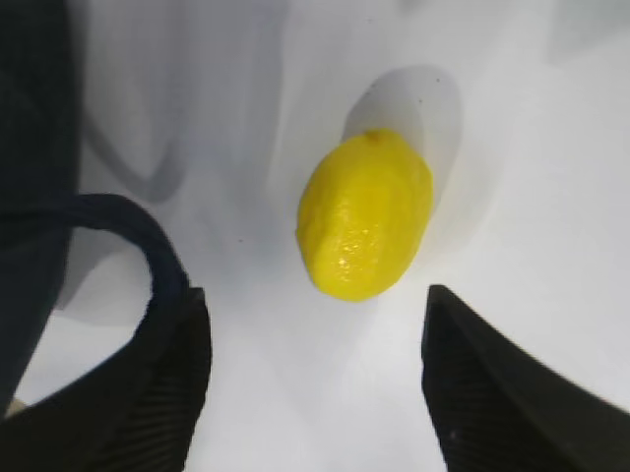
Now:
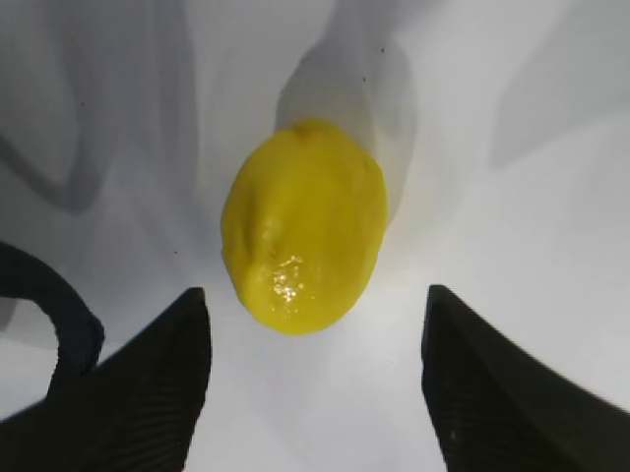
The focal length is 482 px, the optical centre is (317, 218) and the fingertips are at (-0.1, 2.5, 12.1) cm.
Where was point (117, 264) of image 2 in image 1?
[188, 249]
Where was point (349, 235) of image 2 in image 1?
[404, 218]
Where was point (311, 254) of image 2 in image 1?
[375, 230]
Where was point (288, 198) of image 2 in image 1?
[361, 185]
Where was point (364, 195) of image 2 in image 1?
[417, 188]
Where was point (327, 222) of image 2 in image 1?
[388, 206]
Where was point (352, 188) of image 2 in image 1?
[409, 180]
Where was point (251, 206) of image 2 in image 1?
[331, 190]
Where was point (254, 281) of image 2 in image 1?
[324, 251]
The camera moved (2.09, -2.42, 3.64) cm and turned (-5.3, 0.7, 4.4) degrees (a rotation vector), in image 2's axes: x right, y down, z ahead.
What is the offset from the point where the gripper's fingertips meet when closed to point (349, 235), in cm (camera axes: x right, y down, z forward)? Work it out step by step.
Same point in image 1: (404, 218)
Lens distortion: small
With the camera's turn undone = (404, 218) rotated by (5.3, -0.7, -4.4) degrees = (396, 167)
Disparity in y = 167 - 235 = -68 px
Pixels from centre = 167 - 218 = -51 px
Depth = (focal length × move down - pixels from centre × move ahead) / disparity = (482 × (-2.42) - (-51) × 3.64) / (-68) = (-1166.44 - (-185.64)) / (-68) = -980.8 / (-68) = 14.4 cm
Right of the camera = (x - centre x) × depth / focal length = (349 - 317) × 14.4 / 482 = 1.0 cm
Down from the camera = (y - centre y) × depth / focal length = (235 - 218) × 14.4 / 482 = 0.5 cm
Offset = (right, down, depth) - fingertips = (1.0, 0.5, 14.4) - (-0.1, 2.5, 12.1) = (1.1, -2.0, 2.3) cm
Between the fingers? no
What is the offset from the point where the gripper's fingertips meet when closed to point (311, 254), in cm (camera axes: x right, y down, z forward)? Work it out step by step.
Same point in image 1: (375, 230)
Lens distortion: small
With the camera's turn undone = (375, 230) rotated by (5.3, -0.7, -4.4) degrees = (368, 181)
Disparity in y = 181 - 254 = -73 px
Pixels from centre = 181 - 218 = -37 px
Depth = (focal length × move down - pixels from centre × move ahead) / disparity = (482 × (-2.42) - (-37) × 3.64) / (-73) = (-1166.44 - (-134.68)) / (-73) = -1031.76 / (-73) = 14.1 cm
Right of the camera = (x - centre x) × depth / focal length = (311 - 317) × 14.1 / 482 = -0.2 cm
Down from the camera = (y - centre y) × depth / focal length = (254 - 218) × 14.1 / 482 = 1.1 cm
Offset = (right, down, depth) - fingertips = (-0.2, 1.1, 14.1) - (-0.1, 2.5, 12.1) = (-0.1, -1.4, 2.0) cm
Between the fingers? no
